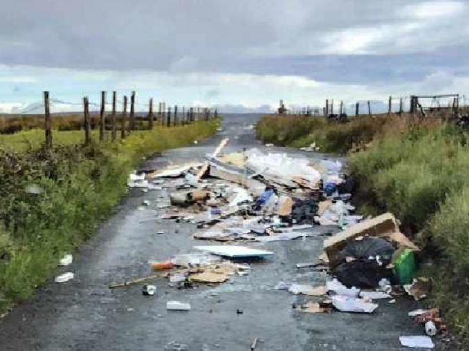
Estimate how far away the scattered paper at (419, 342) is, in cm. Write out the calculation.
Opposite edges: (399, 342), (433, 342)
True size ≈ 28.3 cm
Apparent size = 433 − 399 = 34 px
Focal length ≈ 650 px
Depth = focal length × true size / apparent size = 650 × 28.3 / 34 = 541.0 cm
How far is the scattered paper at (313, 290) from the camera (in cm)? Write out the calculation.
Opposite edges: (303, 292), (326, 291)
True size ≈ 25.0 cm
Apparent size = √((326 − 303)² + (292 − 291)²) = 23 px
Depth = focal length × true size / apparent size = 650 × 25.0 / 23 = 706.5 cm
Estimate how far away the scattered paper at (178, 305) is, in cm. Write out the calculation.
Opposite edges: (166, 305), (191, 306)
True size ≈ 24.6 cm
Apparent size = √((191 − 166)² + (306 − 305)²) = 25 px
Depth = focal length × true size / apparent size = 650 × 24.6 / 25 = 639.6 cm
